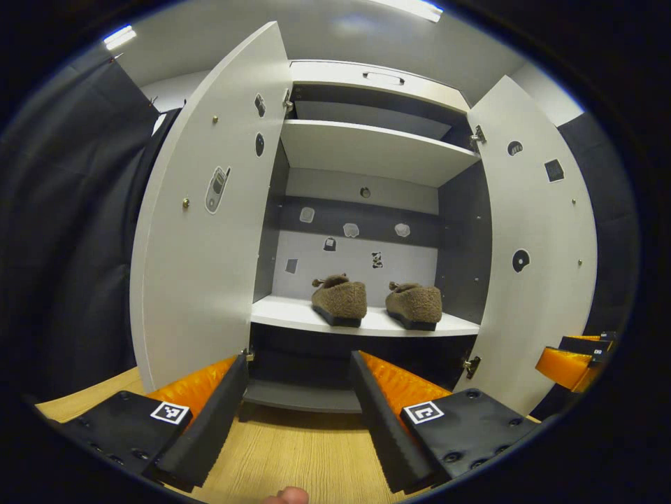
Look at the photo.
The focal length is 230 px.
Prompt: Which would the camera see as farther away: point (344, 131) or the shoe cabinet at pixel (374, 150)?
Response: the shoe cabinet at pixel (374, 150)

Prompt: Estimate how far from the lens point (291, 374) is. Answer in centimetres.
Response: approximately 54.1 centimetres

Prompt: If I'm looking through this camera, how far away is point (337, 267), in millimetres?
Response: approximately 698 millimetres

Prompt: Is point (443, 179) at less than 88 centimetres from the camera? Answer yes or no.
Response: yes

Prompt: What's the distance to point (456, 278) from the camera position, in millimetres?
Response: approximately 614 millimetres

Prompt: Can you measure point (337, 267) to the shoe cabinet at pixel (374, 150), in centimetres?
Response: approximately 41.0 centimetres

